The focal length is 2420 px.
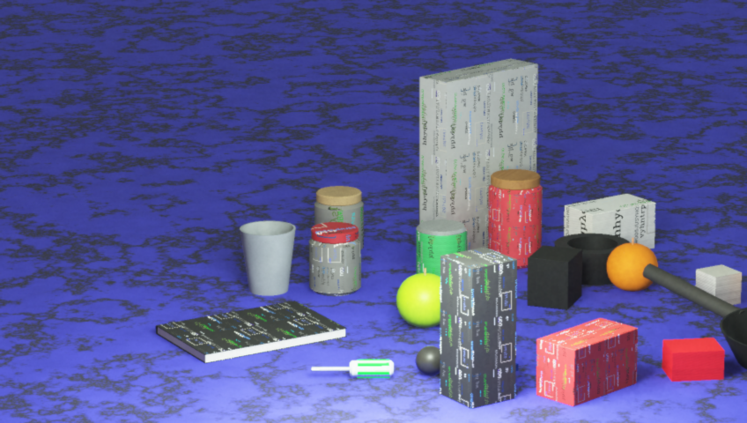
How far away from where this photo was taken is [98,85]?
16.294 ft

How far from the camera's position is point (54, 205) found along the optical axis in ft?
13.271

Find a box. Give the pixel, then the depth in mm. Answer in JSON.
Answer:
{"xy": [587, 361], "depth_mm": 3082}

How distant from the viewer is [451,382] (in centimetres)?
310.2

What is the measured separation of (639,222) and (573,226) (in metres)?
0.105

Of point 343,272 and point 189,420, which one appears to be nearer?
point 189,420

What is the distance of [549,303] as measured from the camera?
348.2 centimetres

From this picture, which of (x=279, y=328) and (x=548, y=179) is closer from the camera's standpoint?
(x=279, y=328)

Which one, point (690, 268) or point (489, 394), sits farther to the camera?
point (690, 268)

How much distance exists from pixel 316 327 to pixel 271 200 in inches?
29.14

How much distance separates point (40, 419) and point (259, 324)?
1.421ft

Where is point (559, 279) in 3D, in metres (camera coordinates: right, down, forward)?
(0.267, 0.098, 3.467)

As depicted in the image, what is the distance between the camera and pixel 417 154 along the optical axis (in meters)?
4.379

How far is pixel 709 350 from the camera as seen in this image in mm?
3172

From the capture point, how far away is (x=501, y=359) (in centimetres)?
308.4

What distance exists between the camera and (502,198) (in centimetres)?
364.9

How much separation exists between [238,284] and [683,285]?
0.672 meters

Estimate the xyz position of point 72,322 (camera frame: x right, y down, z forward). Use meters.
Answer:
(-0.426, 0.158, 3.427)
